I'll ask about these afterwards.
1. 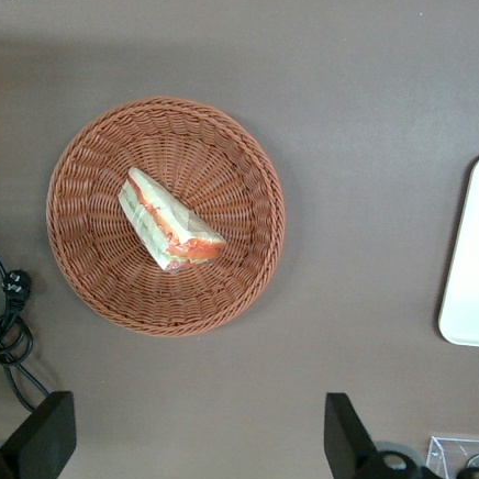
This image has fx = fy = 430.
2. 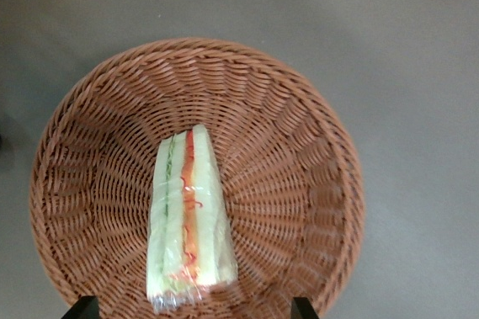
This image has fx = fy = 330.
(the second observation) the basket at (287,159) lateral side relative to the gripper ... right
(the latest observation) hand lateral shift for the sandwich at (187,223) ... 0.012 m left
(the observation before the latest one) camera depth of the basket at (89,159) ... 0.524 m
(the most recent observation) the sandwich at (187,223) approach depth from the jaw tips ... 0.074 m
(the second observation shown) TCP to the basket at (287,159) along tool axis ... 0.160 m
